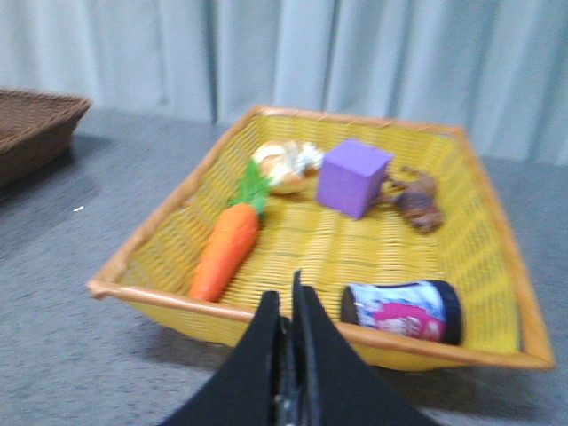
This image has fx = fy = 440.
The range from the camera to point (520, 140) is 0.687 meters.
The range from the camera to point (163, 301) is 0.269 meters.
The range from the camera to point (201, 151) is 0.665 meters.
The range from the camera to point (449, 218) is 0.460 meters.
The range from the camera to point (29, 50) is 0.810 meters.
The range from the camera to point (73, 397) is 0.285 meters.
